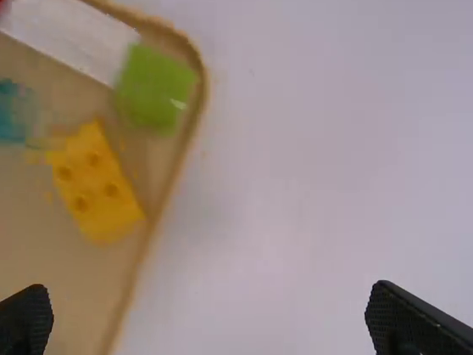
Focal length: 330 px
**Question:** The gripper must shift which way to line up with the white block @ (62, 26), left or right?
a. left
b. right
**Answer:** a

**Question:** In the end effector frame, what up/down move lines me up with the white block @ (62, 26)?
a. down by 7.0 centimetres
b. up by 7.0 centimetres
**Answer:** b

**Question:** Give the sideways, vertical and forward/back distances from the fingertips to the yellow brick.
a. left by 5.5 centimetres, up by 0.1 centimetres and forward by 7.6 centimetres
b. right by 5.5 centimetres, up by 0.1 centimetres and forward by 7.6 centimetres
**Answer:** a

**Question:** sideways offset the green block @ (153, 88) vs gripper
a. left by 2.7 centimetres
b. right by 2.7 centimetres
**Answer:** a

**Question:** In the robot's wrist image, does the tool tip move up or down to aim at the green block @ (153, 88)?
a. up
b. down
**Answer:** a

